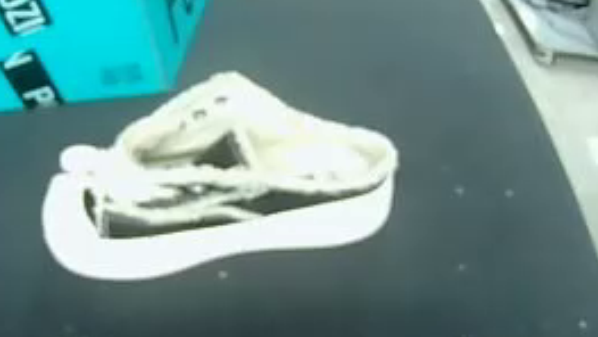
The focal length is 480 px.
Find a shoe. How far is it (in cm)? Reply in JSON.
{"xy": [226, 171], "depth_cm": 27.9}
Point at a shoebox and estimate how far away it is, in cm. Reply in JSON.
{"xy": [80, 10], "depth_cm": 41.2}
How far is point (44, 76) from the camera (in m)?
0.47
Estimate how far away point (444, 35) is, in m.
0.53
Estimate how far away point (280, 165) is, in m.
0.36
